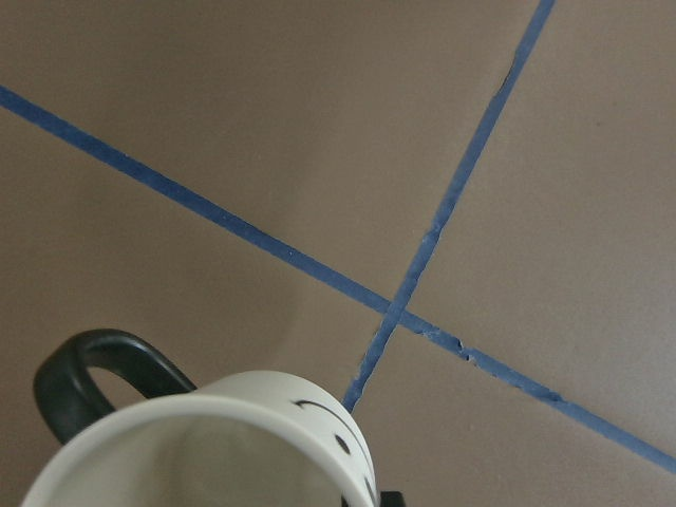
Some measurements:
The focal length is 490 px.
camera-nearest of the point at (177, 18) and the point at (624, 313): The point at (177, 18).
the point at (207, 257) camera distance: 287 millimetres.
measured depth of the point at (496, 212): 323 millimetres.
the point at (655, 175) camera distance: 348 millimetres.
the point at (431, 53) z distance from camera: 317 millimetres.
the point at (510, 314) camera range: 323 millimetres.
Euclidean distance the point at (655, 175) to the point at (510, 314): 149 millimetres.
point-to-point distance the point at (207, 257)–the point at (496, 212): 187 millimetres.
